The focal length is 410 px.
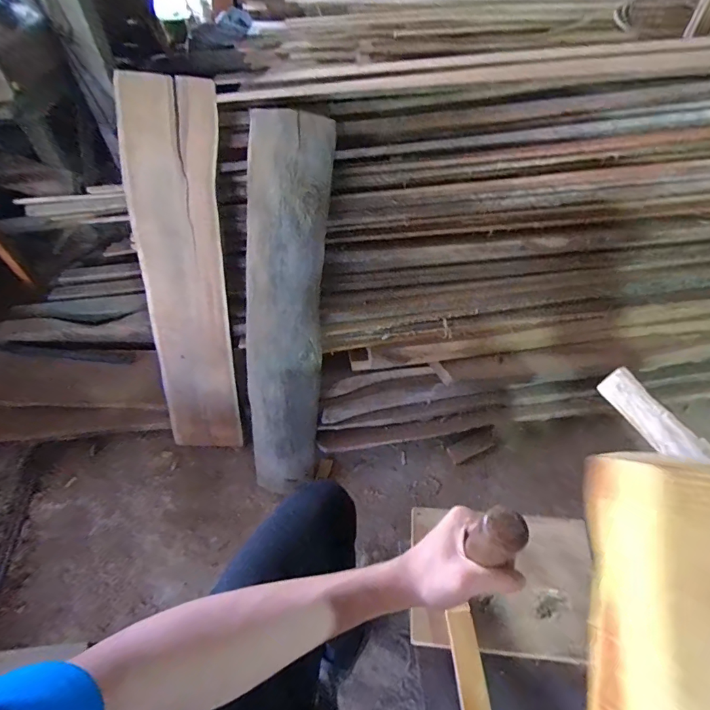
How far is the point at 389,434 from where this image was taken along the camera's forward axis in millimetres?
1309

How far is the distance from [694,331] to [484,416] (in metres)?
0.698

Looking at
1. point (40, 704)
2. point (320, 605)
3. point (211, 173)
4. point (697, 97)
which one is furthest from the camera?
point (697, 97)

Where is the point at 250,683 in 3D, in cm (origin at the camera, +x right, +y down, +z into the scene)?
(-8.9, 28.0, 35.1)

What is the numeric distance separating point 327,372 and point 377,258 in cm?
37.9

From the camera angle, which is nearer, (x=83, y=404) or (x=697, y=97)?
(x=697, y=97)

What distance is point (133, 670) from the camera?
1.046 feet

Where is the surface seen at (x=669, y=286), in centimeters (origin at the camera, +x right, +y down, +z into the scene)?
(95.2, -20.6, 124.5)

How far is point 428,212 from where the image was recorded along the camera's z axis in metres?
1.210

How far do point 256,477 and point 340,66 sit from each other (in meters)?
1.790

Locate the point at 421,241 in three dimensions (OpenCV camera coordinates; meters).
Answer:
(0.198, -0.336, 1.217)

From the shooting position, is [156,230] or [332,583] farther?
[156,230]

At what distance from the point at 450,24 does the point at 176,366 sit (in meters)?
1.798

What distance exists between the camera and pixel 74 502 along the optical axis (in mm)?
1281

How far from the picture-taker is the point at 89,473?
132.6 centimetres

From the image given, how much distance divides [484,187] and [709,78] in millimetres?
683

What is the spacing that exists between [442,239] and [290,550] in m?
0.927

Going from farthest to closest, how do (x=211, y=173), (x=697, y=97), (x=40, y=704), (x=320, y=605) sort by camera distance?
1. (x=697, y=97)
2. (x=211, y=173)
3. (x=320, y=605)
4. (x=40, y=704)

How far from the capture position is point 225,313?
118.2 cm

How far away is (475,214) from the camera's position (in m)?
1.203

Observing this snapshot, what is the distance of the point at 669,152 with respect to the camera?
113.8 centimetres

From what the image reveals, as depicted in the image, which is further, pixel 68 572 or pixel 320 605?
pixel 68 572

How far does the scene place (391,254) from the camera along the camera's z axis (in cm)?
121.5
